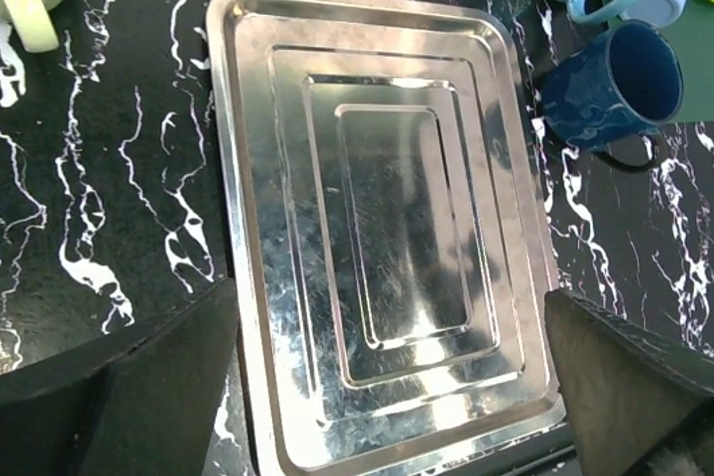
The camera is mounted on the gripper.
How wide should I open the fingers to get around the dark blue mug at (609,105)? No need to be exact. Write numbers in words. one hundred four millimetres
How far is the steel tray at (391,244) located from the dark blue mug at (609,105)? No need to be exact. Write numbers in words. two hundred four millimetres
